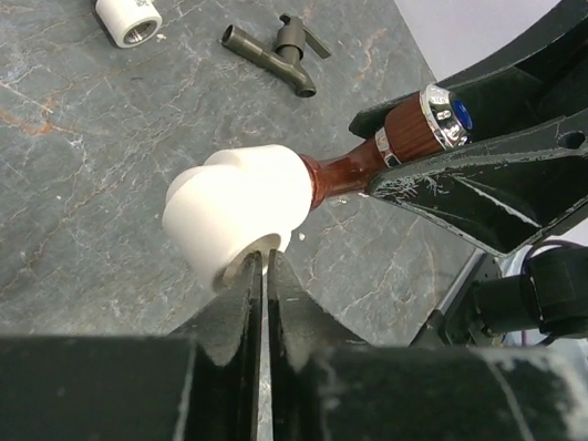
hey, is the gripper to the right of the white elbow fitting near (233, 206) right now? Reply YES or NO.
YES

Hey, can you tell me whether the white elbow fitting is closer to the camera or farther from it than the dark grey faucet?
Closer

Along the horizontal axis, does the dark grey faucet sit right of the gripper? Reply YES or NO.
YES

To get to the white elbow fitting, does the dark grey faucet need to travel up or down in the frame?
Down

